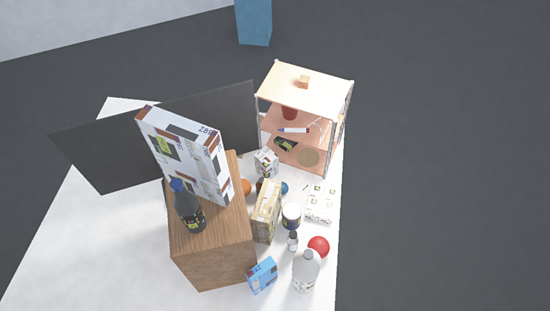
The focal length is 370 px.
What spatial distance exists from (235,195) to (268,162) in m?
0.397

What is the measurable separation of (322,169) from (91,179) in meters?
0.886

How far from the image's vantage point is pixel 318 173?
1.548 meters

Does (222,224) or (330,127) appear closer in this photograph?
(222,224)

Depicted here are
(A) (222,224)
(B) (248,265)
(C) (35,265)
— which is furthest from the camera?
(C) (35,265)

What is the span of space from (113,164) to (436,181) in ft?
6.486

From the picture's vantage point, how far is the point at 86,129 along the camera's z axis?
1.082m

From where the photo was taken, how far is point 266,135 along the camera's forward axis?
1674 mm

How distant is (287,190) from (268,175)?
102 millimetres

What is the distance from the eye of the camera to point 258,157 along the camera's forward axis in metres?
1.455

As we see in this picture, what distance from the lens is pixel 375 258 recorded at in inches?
83.67

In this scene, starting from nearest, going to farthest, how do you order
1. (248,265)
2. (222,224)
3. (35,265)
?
(222,224), (248,265), (35,265)

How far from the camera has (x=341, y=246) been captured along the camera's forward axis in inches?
85.40

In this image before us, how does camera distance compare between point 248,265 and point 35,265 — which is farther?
point 35,265

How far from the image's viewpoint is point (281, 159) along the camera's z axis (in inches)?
62.53

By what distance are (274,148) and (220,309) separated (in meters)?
0.691

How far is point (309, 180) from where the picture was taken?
1540 millimetres

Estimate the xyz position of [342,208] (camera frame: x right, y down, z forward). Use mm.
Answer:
(424, 335, 2301)

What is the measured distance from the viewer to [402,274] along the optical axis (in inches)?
81.66

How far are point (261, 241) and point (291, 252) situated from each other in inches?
4.76

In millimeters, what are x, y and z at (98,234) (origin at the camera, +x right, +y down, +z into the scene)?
(-686, 306, 1427)

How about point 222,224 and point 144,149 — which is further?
point 144,149

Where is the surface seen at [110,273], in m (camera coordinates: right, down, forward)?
(-0.600, 0.432, 1.342)
